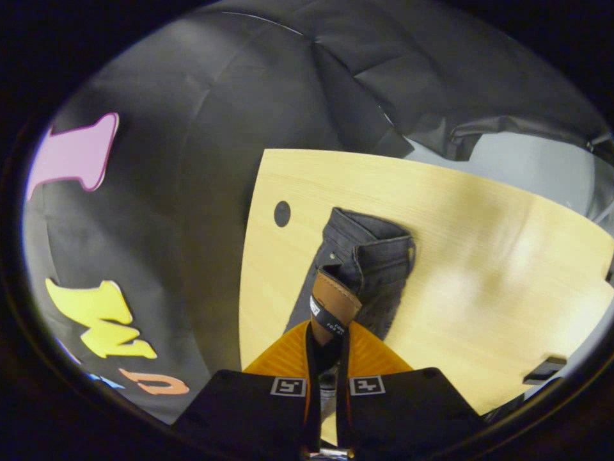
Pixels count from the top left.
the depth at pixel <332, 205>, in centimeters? 33.0 centimeters
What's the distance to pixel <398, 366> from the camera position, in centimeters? 7.2 centimeters
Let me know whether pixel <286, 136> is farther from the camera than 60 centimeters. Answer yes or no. No
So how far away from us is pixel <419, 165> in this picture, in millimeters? 231 millimeters
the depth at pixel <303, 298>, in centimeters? 36.5 centimeters
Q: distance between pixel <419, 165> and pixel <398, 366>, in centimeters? 26.0 centimeters
